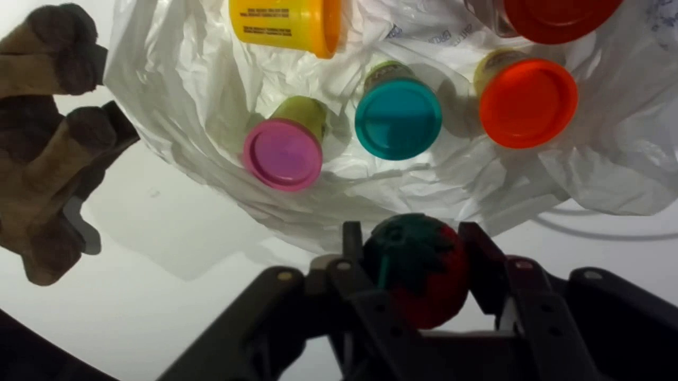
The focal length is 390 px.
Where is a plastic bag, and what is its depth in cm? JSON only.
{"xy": [198, 83], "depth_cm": 25.7}
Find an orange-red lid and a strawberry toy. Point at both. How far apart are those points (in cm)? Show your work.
Orange-red lid: pixel (552, 21), depth: about 14.5 cm
Strawberry toy: pixel (415, 263), depth: about 13.4 cm
Offset in the image plane: about 10.3 cm
Depth offset = 14.5 - 13.4 = 1.1 cm
Straight-line distance = sqrt(offset in the image plane^2 + depth offset^2) = sqrt(10.3^2 + 1.1^2) = 10.4 cm
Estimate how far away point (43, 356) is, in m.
0.52
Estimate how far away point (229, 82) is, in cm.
27.2
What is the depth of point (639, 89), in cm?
20.8
